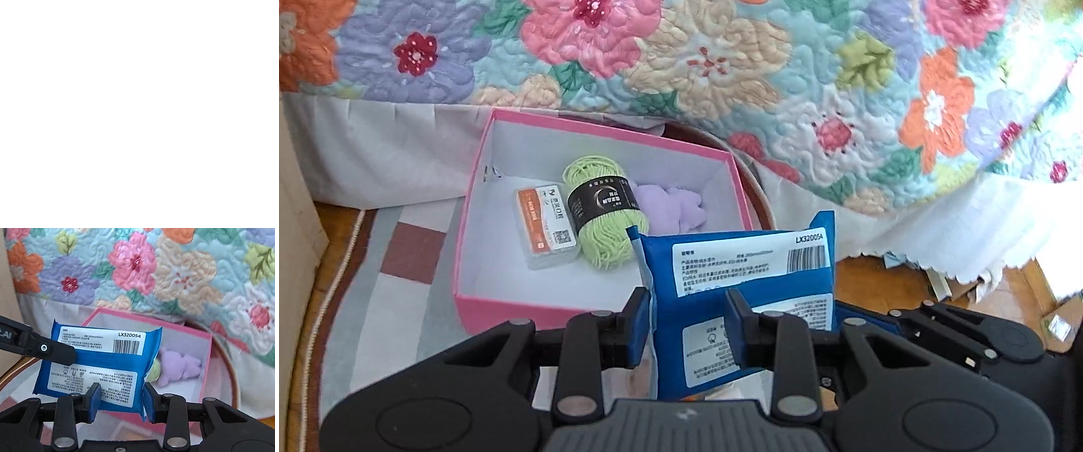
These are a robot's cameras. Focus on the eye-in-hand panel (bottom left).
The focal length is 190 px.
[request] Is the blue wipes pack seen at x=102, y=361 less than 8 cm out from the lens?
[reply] no
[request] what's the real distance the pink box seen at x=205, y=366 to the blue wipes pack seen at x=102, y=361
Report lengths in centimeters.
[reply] approx. 26.3 cm
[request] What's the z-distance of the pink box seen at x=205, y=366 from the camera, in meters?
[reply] approx. 0.353 m
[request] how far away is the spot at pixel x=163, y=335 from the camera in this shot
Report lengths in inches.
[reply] approx. 17.6 in
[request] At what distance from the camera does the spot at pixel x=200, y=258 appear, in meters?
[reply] approx. 0.296 m
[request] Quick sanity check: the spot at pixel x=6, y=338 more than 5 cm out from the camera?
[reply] yes
